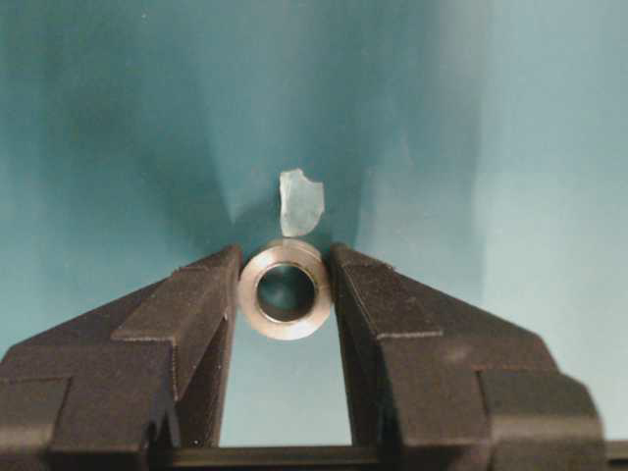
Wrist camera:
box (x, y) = not found
depth to the washer = 15.2 cm
depth reading for the spot at pixel (595, 331) = 15.5 cm
